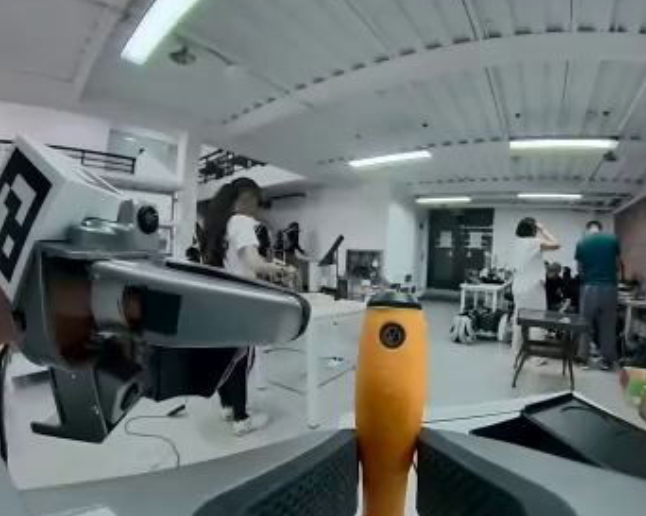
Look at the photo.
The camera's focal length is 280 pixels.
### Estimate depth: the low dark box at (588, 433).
0.26 meters.

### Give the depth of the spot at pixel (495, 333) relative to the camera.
Approximately 3.48 meters.

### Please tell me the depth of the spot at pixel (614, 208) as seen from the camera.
It's about 3.75 meters away.

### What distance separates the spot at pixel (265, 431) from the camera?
It's 1.65 meters away.

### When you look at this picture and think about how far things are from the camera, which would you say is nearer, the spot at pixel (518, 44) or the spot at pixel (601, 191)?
Pretty sure it's the spot at pixel (518, 44).

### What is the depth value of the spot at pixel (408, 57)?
It's 2.19 meters away.

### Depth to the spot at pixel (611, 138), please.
Somewhere near 1.92 meters.

